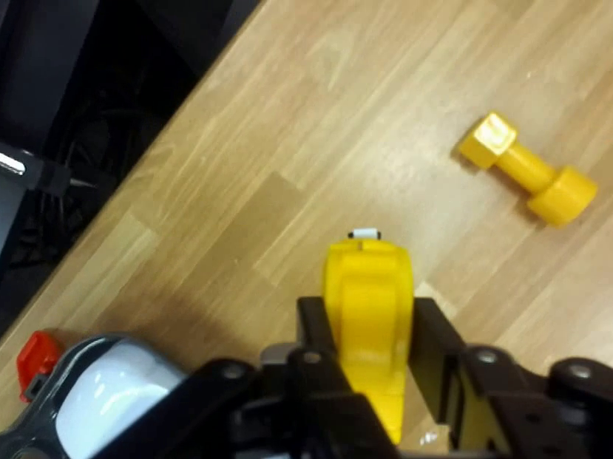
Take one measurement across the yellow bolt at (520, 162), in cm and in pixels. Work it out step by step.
Physical span ~ 7.0 cm
Endpoints: (475, 126), (581, 211)
Span in the image = sqrt((581 - 475)**2 + (211 - 126)**2) = 136 px
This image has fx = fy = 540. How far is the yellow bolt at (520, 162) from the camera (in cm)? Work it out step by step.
Depth = focal length * physical span / span in the image = 540 * 7.0 / 136 = 27.8 cm
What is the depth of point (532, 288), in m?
0.307
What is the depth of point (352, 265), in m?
0.169
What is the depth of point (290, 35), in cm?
30.5
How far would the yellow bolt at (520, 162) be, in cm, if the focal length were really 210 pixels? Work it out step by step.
Depth = focal length * physical span / span in the image = 210 * 7.0 / 136 = 10.8 cm
